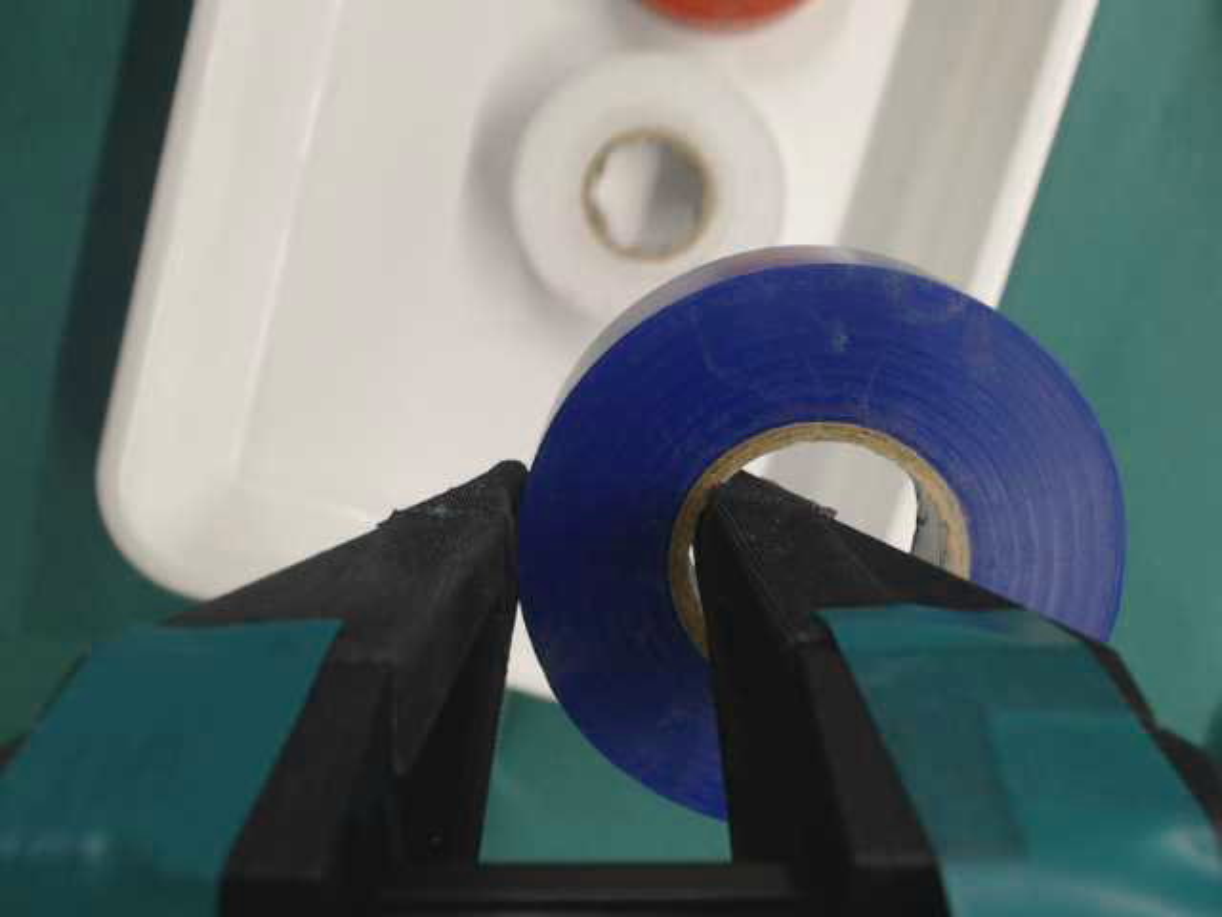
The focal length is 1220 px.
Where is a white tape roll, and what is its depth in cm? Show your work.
Position in the image: (646, 180)
Edges: (518, 230), (761, 119)
Span in the image = sqrt((761 - 518)^2 + (230 - 119)^2) = 267 px
Physical span: about 7.5 cm
Distance from the camera = focal length * physical span / span in the image = 1220 * 7.5 / 267 = 34.3 cm
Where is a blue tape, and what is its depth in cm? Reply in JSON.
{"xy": [774, 339], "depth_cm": 13.7}
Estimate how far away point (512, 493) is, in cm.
15.2
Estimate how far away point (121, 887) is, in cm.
6.8
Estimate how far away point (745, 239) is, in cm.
34.3
